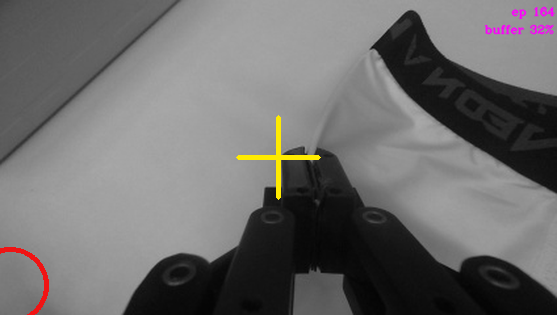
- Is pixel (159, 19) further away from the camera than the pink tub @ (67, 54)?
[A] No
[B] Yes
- B
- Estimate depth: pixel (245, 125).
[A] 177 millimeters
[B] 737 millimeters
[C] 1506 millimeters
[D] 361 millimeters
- A
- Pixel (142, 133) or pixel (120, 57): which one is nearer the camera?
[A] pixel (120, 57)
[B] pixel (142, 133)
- B
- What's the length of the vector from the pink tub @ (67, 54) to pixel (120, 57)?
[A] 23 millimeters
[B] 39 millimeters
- B
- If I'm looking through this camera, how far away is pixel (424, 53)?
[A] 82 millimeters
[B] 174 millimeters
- B
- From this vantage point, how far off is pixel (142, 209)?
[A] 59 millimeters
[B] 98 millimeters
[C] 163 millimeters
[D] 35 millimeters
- C
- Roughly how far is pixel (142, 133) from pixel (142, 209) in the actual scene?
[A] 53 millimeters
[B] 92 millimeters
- A
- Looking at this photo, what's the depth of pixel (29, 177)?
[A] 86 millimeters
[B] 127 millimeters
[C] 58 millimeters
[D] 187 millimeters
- D
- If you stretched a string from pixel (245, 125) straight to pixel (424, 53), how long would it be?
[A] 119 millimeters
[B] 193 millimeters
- A
